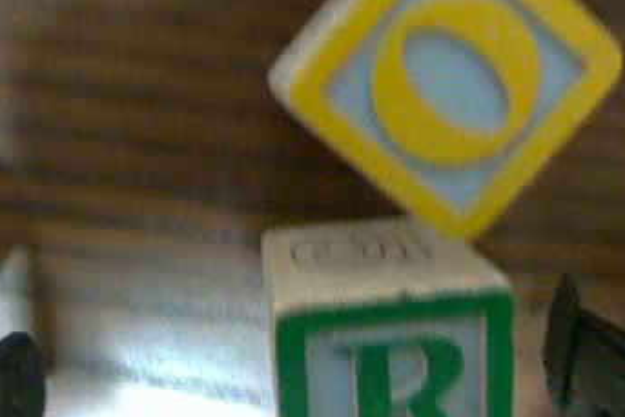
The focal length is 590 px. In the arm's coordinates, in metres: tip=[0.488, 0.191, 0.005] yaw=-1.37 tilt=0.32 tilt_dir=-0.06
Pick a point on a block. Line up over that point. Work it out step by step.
Block: pixel (389, 297)
Spot straight below the gripper: (282, 378)
Gap right in the image ≈ 0.010 m
Gap up in the image ≈ 0.021 m
Image right, in the arm's axes = (cos(yaw), sin(yaw)) = (cos(-1.37), sin(-1.37)) = (0.199, -0.980)
Image up, in the arm's axes = (-sin(yaw), cos(yaw)) = (0.980, 0.199)
Move = gap right × image right + gap up × image up = 0.010 × (0.199, -0.980) + 0.021 × (0.980, 0.199) = (0.023, -0.006) m
Target = tip + move = (0.488, 0.191) + (0.023, -0.006) = (0.511, 0.185) m
Length of the move = √(0.023² + (-0.006)²) = 0.024 m
Lined up to begin with (within 0.02 m)? 0.024 ≥ 0.02, so no
